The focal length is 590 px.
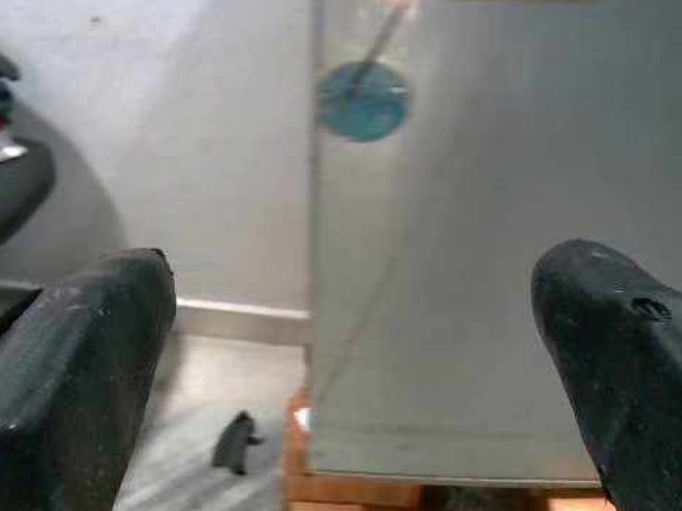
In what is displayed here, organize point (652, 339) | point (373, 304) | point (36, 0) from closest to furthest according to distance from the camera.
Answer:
point (652, 339)
point (373, 304)
point (36, 0)

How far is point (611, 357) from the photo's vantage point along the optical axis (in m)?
0.08

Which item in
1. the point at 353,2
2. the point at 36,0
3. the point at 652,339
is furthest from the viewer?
the point at 36,0

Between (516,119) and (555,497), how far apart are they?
52.2cm

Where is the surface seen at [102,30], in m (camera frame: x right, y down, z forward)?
(-0.395, -0.372, 0.941)

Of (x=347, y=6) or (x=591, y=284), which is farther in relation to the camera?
(x=347, y=6)

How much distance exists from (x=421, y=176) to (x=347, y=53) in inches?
4.84

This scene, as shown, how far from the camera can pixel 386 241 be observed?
542mm

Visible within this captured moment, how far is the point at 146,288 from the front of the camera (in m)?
0.09

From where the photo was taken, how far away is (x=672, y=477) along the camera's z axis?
0.227 feet

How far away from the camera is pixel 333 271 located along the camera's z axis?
1.846 ft

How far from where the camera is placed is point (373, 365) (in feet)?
2.05

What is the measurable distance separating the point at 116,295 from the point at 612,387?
2.67 inches

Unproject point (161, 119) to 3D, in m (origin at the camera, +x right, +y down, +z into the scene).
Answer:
(-0.318, -0.241, 1.015)

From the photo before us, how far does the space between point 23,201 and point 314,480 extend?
0.61 metres

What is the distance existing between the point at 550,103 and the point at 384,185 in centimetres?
14.9

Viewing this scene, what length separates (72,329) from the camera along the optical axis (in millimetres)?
67

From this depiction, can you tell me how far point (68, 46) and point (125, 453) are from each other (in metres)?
1.05

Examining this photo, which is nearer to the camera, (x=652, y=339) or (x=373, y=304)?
(x=652, y=339)

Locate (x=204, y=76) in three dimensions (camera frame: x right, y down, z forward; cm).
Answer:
(-23.1, -30.2, 96.8)

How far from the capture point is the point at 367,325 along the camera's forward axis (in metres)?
0.60

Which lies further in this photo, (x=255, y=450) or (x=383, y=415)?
(x=255, y=450)

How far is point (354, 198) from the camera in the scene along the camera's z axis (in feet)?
1.70
